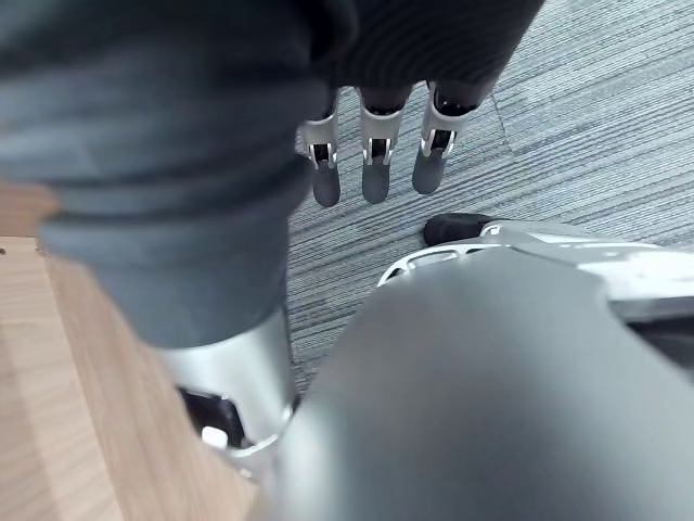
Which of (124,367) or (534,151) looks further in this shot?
(124,367)

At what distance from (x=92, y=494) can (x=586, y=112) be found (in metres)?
1.121

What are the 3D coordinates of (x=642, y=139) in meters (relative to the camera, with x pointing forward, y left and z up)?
(0.488, -0.458, 0.201)

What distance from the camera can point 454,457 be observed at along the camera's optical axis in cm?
7.0

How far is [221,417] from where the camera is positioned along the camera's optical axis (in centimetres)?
7.5

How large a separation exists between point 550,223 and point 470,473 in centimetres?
57.5

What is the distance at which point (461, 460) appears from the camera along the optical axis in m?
0.069

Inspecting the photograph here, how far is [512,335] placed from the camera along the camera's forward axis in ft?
0.313

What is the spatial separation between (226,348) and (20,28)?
0.184ft

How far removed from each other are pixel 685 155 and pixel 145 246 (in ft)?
2.330

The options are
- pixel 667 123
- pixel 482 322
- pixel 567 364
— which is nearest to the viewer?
pixel 567 364

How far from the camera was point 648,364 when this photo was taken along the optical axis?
0.251 feet

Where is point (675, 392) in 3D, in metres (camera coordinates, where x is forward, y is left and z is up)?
(0.069, -0.072, -0.026)

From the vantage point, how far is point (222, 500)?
24.79 inches

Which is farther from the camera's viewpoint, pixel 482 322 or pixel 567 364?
pixel 482 322

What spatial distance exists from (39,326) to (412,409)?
0.850 meters

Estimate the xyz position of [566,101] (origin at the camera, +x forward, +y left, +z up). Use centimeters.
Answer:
(51.1, -35.7, 26.8)

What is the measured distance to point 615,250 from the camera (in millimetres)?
161

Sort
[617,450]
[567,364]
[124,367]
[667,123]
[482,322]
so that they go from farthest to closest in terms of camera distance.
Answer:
[124,367], [667,123], [482,322], [567,364], [617,450]

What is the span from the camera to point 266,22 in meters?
0.044

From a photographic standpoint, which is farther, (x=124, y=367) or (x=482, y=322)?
(x=124, y=367)

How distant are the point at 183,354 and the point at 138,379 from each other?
2.365 feet

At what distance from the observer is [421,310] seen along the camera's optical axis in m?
0.119
